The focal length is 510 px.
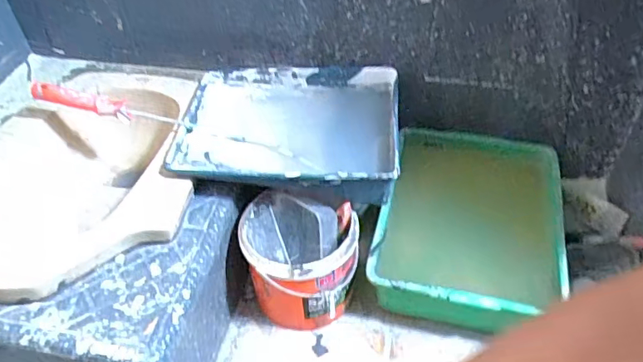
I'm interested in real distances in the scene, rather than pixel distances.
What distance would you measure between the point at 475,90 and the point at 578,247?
350 millimetres

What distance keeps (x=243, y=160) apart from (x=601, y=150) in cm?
73.1

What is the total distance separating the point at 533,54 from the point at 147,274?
0.773 metres

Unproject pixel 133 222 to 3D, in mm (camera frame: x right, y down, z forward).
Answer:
(-319, 70, 867)

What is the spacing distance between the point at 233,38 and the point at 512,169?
24.40 inches

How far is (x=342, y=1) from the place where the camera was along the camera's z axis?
93.0 centimetres

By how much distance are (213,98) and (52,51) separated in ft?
1.426

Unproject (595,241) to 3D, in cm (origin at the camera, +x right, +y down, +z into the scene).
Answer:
(49.1, 10.8, 91.7)

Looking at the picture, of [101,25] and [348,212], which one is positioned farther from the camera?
[101,25]

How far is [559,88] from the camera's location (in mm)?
981

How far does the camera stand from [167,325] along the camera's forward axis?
2.239 feet

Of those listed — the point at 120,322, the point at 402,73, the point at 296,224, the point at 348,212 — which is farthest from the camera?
the point at 402,73

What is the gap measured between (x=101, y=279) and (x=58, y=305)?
63 mm

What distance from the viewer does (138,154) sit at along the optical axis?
3.541 ft

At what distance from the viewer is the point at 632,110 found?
0.969 m

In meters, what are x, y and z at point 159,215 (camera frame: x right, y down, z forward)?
(-0.274, 0.058, 0.868)

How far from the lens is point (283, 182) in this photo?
779 mm

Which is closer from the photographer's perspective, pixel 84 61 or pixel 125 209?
pixel 125 209

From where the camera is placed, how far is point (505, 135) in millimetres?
1053

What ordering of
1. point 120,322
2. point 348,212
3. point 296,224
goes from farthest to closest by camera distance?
1. point 296,224
2. point 348,212
3. point 120,322

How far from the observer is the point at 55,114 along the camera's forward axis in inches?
37.85

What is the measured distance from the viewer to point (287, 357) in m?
0.858

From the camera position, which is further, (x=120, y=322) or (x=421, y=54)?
(x=421, y=54)
